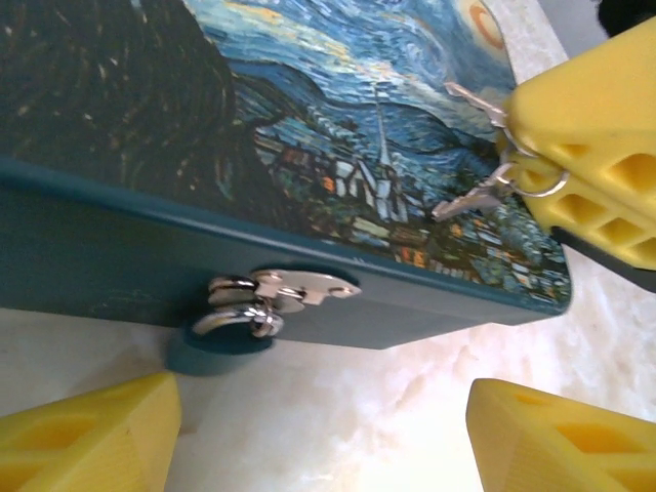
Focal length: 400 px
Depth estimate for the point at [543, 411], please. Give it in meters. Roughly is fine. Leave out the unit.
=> 0.07
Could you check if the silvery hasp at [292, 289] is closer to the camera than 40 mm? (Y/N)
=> N
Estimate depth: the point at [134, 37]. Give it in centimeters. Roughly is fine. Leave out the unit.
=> 6
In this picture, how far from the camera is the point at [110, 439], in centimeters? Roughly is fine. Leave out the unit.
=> 6
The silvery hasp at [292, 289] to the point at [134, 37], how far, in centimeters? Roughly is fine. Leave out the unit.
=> 5
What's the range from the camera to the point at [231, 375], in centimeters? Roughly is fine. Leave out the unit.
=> 13
